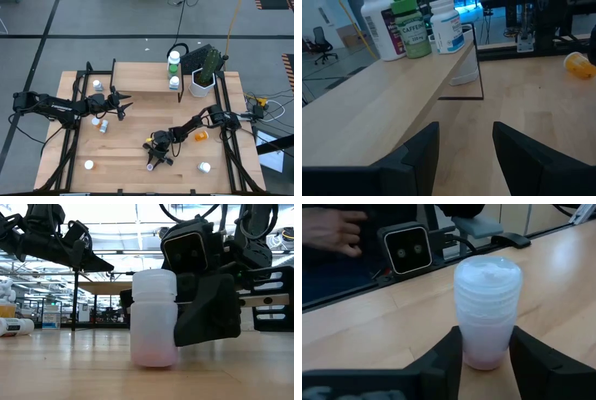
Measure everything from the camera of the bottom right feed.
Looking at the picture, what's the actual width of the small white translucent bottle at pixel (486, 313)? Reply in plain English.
For the small white translucent bottle at pixel (486, 313), the width is 3.1 cm.
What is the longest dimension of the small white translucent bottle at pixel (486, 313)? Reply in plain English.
Tip to tip, the small white translucent bottle at pixel (486, 313) measures about 6.7 cm.
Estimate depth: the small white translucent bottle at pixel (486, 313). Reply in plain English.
The small white translucent bottle at pixel (486, 313) is at a depth of 8.2 cm.
